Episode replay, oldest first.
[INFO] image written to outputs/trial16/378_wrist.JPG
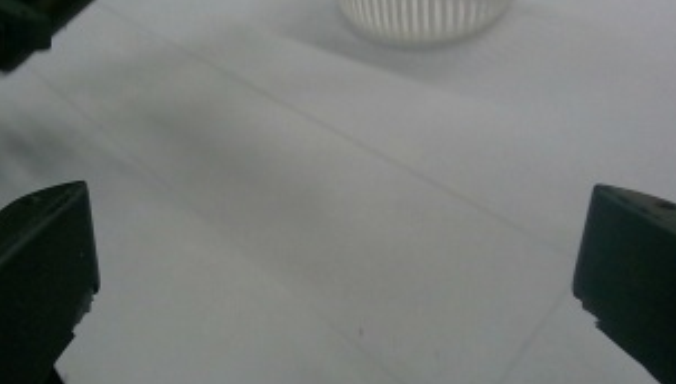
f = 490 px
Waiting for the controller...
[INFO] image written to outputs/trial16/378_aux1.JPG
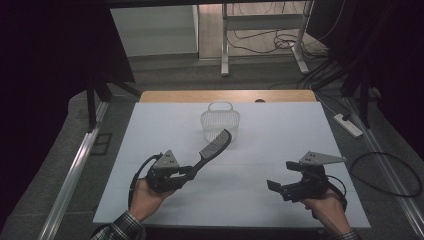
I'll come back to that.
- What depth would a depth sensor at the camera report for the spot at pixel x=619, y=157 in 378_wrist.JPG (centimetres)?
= 25.4
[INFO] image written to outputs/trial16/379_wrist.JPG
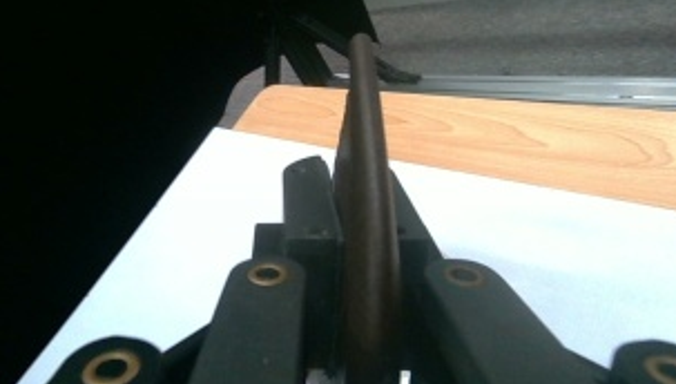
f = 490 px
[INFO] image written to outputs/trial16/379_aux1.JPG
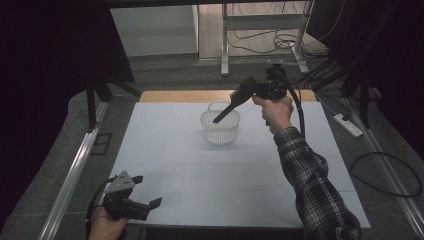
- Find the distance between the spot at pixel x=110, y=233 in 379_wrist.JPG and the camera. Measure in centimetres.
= 112.3
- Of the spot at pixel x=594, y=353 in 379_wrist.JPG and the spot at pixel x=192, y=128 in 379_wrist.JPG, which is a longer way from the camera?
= spot at pixel x=192, y=128 in 379_wrist.JPG
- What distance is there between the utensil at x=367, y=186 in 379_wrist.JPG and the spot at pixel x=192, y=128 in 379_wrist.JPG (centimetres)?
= 129.8
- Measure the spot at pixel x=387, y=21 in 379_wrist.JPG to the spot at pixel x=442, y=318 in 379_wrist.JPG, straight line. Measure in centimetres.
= 175.3
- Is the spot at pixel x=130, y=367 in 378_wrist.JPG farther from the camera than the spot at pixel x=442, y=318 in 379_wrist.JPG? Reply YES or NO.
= YES.
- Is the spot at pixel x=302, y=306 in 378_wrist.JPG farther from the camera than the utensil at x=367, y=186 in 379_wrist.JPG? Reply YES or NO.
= YES.
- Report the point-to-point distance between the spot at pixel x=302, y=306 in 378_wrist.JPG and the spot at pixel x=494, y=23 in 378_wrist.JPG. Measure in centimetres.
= 22.6
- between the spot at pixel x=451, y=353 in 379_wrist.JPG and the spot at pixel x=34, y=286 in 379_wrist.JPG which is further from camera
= spot at pixel x=34, y=286 in 379_wrist.JPG
